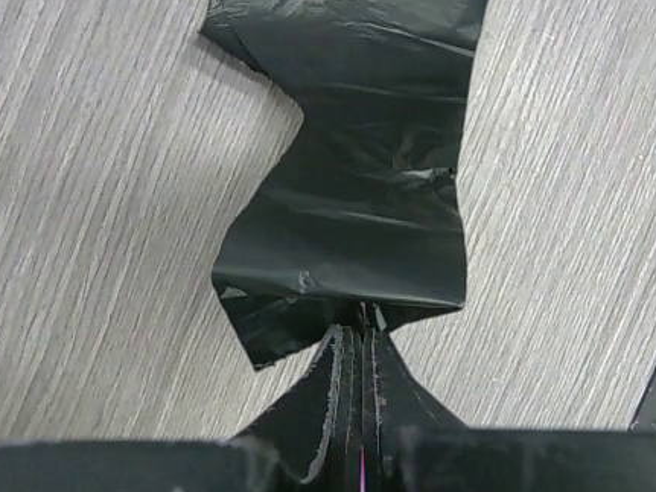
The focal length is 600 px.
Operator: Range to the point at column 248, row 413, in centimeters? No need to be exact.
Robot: approximately 27 centimeters
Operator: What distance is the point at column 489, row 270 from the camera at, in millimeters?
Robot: approximately 283 millimeters
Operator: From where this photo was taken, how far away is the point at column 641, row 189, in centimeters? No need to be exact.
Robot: approximately 29 centimeters
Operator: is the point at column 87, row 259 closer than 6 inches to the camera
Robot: no
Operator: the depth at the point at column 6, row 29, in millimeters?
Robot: approximately 249 millimeters
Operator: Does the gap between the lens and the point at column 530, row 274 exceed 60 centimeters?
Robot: no
